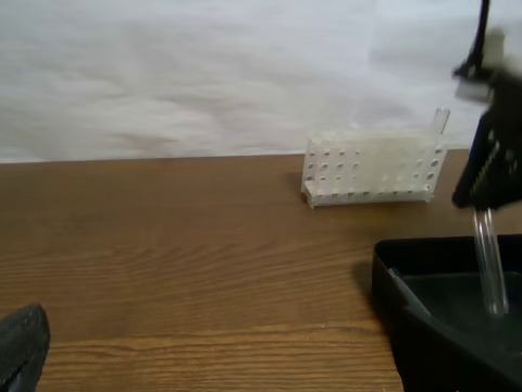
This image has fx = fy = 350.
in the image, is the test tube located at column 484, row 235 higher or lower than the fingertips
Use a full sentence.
The test tube located at column 484, row 235 is higher in the image.
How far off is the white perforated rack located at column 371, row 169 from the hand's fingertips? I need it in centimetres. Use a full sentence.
Right now, the white perforated rack located at column 371, row 169 is 42.7 cm from the gripper tips.
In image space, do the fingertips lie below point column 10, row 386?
No.
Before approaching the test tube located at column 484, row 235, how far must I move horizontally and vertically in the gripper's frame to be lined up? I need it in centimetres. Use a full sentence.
To center the test tube located at column 484, row 235 on the tool axis, the gripper moves 22.5 cm right and 8.9 cm down.
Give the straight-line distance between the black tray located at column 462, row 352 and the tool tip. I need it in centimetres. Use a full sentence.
The black tray located at column 462, row 352 lies roughly 5.6 cm from the fingertips.
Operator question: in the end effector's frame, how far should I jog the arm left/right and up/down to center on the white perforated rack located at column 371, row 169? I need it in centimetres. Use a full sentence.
To line the gripper up with the white perforated rack located at column 371, row 169 in its own frame, it should move 19.3 cm right and 9.9 cm down.
